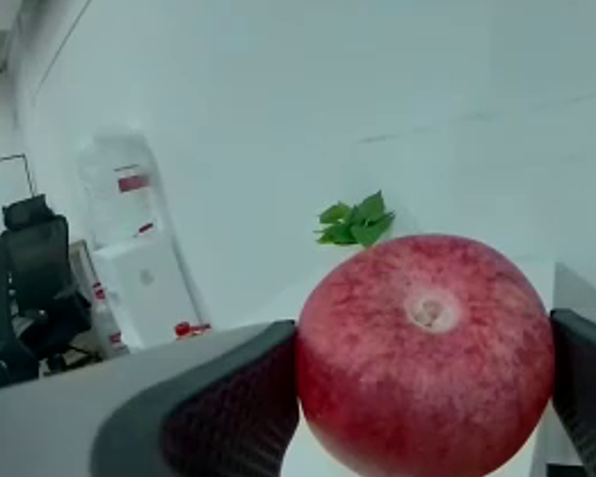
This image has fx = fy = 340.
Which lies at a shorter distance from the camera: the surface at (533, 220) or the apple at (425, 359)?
The apple at (425, 359)
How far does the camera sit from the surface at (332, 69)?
776 mm
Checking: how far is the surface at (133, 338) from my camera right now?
1555 mm
